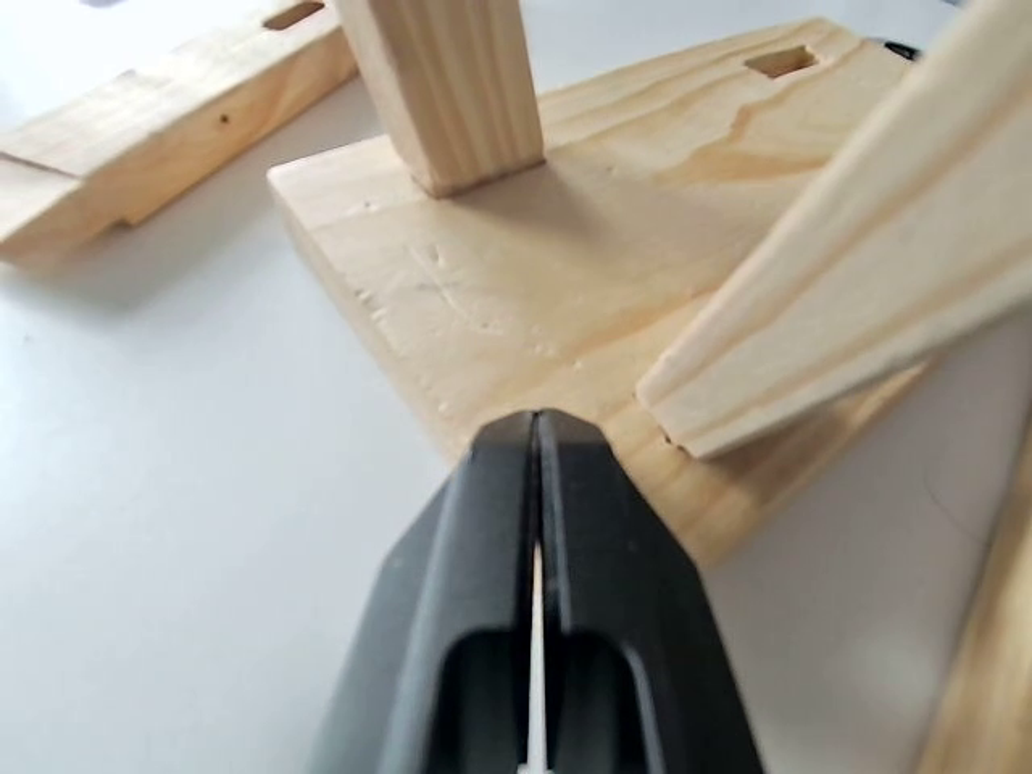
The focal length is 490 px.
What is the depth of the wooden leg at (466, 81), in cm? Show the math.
Real span ~ 4.0 cm
Endpoints: (374, 101), (527, 68)
Apparent span = sqrt((527 - 374)**2 + (101 - 68)**2) = 157 px
Depth = focal length * real span / apparent span = 490 * 4.0 / 157 = 12.5 cm
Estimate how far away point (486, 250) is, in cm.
12.8
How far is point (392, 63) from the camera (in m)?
0.109
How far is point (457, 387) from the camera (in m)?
0.108
